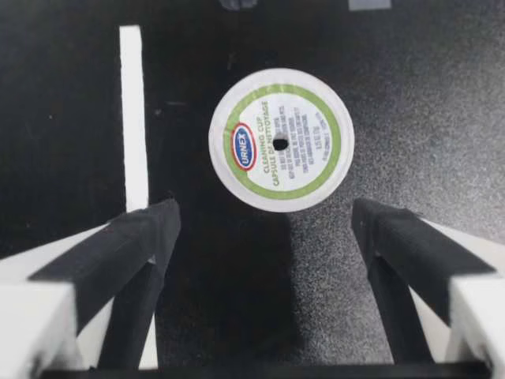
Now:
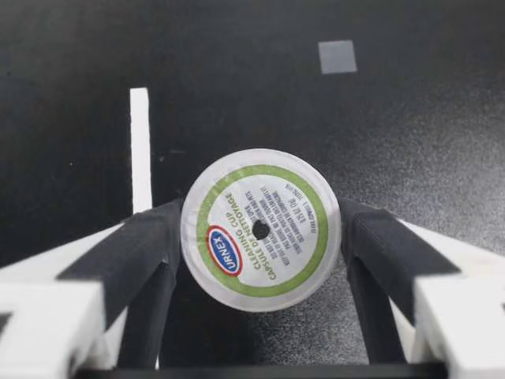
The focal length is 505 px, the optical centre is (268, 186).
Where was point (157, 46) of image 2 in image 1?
out of view
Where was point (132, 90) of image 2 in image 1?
[121, 28]
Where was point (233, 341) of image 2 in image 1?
[243, 326]
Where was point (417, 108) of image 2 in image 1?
[462, 53]
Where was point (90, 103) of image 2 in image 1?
[71, 44]
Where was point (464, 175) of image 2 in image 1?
out of view
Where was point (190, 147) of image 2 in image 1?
[191, 98]
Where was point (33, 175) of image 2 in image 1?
[6, 131]
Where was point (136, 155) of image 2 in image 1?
[128, 108]
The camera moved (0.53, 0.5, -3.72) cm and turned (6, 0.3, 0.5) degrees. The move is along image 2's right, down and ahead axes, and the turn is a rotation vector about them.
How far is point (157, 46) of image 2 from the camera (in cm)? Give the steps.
Match in image 1: out of view, so can't triangulate
Estimated depth ≈ 26.4 cm
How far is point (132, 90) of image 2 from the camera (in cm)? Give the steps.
Match in image 1: (121, 28)
Lens distortion: small
Corrected for the turn = (121, 28) rotated by (-6, -0.3, -0.5) degrees = (121, 85)
Shift in x = 121 - 132 = -11 px
Pixels from centre = 121 - 268 = -147 px
Depth = (focal length × move right - pixels from centre × move ahead) / shift = (505 × 0.53 - (-147) × (-3.72)) / (-11) = (267.65 - 546.84) / (-11) = -279.19 / (-11) = 25.4 cm
